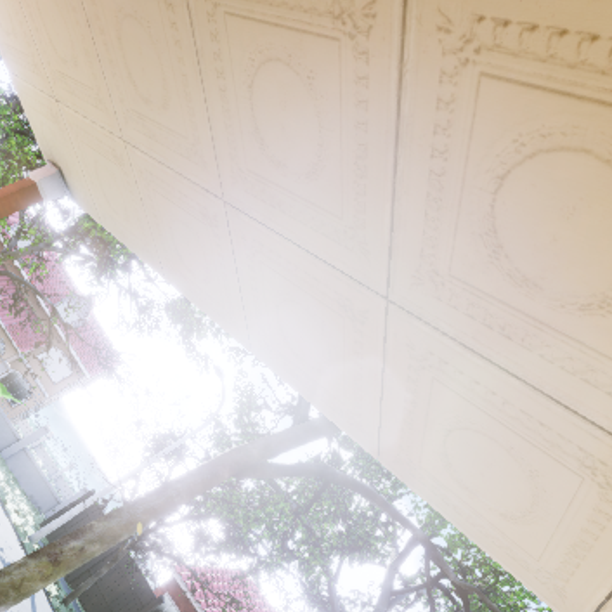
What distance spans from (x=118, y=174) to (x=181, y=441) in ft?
59.5

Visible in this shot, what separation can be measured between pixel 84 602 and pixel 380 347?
21.7 m

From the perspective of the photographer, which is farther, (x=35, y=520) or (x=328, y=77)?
(x=35, y=520)

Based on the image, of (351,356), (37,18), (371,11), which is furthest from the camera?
(37,18)

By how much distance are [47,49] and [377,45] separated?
2740 mm

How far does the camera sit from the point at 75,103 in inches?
138

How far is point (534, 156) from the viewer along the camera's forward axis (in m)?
1.33

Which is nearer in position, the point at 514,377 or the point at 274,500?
the point at 514,377

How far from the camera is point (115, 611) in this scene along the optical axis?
61.0 ft

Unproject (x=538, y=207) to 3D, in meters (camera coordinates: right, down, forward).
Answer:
(0.53, -0.22, 1.38)

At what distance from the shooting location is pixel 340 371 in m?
2.49

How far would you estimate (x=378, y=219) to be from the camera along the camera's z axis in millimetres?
1822

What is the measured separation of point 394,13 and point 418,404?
1295 millimetres

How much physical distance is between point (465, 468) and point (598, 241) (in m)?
1.09

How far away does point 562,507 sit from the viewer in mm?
1779

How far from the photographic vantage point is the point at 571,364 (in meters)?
1.51

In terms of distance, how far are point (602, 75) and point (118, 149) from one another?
2.77 m

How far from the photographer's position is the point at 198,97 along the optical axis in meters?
2.32

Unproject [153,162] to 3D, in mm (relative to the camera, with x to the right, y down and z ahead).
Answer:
(-826, -754, 2994)

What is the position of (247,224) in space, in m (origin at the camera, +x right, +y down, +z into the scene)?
(-0.27, -0.35, 2.51)

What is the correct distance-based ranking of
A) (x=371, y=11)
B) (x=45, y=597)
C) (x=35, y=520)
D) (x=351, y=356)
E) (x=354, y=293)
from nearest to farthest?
(x=371, y=11) → (x=354, y=293) → (x=351, y=356) → (x=45, y=597) → (x=35, y=520)

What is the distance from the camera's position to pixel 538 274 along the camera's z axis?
1.46 meters

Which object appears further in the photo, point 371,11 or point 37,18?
point 37,18
